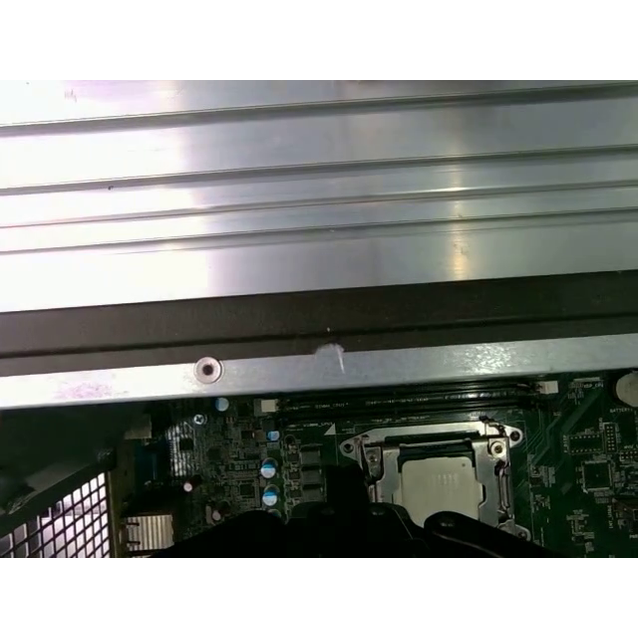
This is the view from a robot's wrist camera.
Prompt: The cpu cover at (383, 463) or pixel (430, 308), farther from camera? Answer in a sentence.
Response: Looking at the cpu cover at (383, 463) and pixel (430, 308), the one further back is the cpu cover at (383, 463).

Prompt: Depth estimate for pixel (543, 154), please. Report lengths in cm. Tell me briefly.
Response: Looking through the camera, pixel (543, 154) is about 24.0 cm away.

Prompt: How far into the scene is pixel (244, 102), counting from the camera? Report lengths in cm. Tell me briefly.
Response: Pixel (244, 102) is at a depth of 24.1 cm.

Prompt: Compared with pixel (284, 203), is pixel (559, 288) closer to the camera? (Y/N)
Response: Y

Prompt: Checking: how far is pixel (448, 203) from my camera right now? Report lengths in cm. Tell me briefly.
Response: The photo places pixel (448, 203) at a depth of 24.1 cm.

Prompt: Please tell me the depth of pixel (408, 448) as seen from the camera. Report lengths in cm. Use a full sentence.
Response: The distance from the camera to pixel (408, 448) comes out to 21.6 cm.

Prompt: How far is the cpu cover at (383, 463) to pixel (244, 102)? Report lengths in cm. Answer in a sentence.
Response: In the real scene, the cpu cover at (383, 463) and pixel (244, 102) are separated by 22.9 cm, point to point.

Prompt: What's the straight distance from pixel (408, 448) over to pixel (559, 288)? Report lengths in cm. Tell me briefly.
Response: The Euclidean distance from pixel (408, 448) to pixel (559, 288) measures 16.2 cm.

